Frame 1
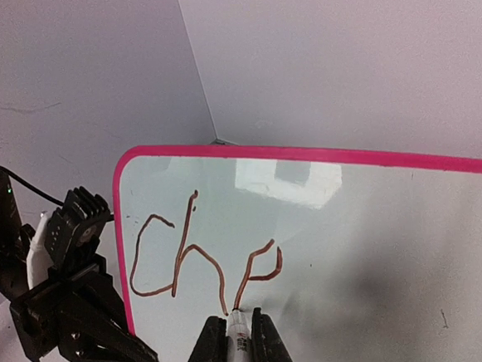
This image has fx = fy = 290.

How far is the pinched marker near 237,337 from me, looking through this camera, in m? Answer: about 0.079 m
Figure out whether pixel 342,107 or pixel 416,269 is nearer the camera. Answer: pixel 416,269
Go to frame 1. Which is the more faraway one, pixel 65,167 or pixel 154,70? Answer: pixel 154,70
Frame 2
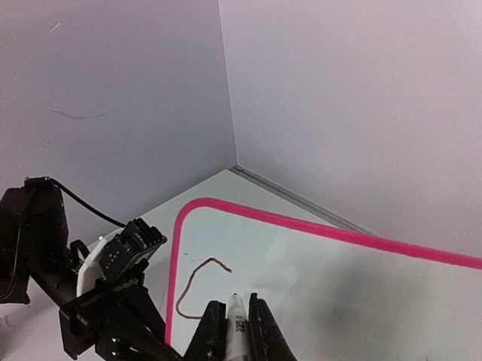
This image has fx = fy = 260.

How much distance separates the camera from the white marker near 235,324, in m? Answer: about 0.076 m
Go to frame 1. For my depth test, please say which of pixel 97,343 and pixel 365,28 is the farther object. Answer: pixel 365,28
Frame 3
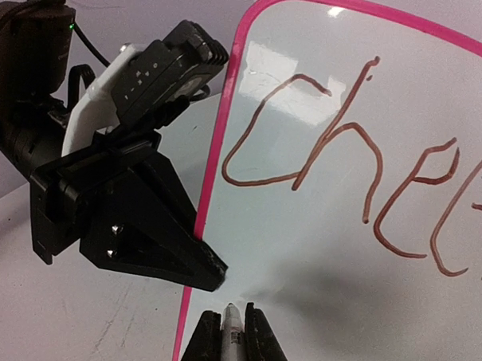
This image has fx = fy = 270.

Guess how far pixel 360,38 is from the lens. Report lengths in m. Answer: about 0.092 m
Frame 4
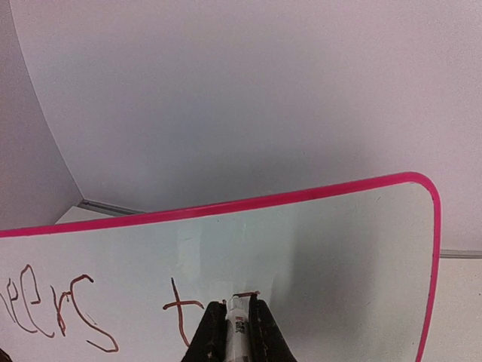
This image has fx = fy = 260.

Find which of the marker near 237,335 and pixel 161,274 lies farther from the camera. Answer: pixel 161,274
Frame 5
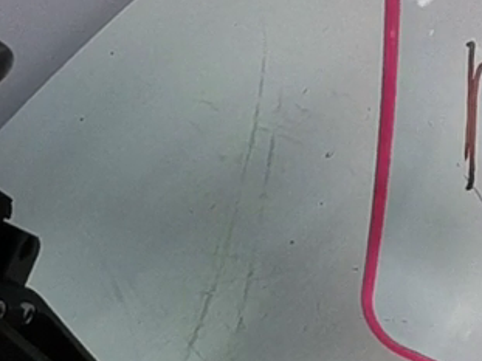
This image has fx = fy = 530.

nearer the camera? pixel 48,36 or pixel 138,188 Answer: pixel 138,188
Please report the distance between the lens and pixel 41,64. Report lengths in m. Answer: about 0.573 m
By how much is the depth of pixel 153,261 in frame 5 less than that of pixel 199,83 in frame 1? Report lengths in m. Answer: 0.331 m
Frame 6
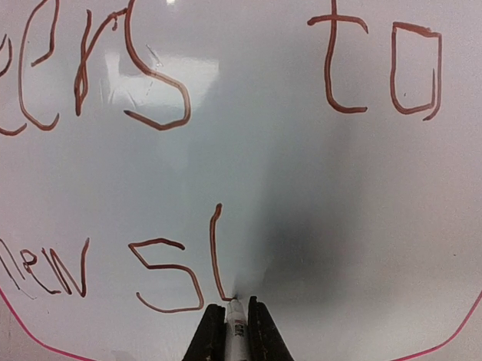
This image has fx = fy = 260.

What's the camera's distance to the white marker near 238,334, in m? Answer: about 0.071 m
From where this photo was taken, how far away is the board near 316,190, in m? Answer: about 0.115 m
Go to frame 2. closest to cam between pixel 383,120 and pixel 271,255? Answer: pixel 271,255
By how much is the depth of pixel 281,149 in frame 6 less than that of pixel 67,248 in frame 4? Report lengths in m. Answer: 0.039 m
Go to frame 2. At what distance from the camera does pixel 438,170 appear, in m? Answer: about 0.332 m
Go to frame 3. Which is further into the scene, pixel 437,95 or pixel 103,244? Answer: pixel 103,244
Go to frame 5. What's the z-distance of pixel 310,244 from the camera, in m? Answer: about 0.320 m
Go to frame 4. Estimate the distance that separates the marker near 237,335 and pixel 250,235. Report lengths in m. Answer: about 0.064 m
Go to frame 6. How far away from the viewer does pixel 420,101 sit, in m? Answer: about 0.099 m
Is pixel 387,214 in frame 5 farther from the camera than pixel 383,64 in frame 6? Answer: yes
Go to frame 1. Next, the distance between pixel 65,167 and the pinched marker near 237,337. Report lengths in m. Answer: about 0.549 m
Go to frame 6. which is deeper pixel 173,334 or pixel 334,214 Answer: pixel 173,334
